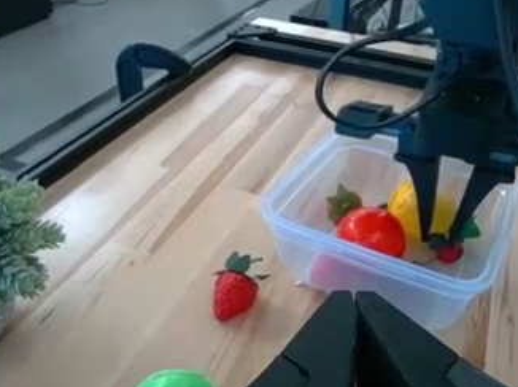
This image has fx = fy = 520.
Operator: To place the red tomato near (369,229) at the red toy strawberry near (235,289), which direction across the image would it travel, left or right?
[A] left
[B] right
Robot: A
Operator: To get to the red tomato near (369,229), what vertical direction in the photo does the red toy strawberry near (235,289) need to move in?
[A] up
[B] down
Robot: A
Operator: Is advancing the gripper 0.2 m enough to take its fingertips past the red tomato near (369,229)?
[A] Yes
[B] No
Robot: B
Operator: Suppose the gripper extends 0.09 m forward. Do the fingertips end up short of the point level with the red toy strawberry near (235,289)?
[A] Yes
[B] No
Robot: A
